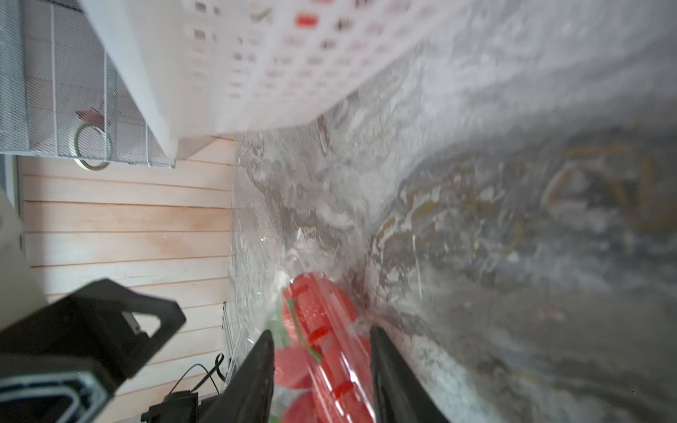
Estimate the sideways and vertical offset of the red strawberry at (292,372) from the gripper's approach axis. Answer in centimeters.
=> left 1.7 cm; down 3.9 cm
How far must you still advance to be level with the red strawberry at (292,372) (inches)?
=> 0.5 in
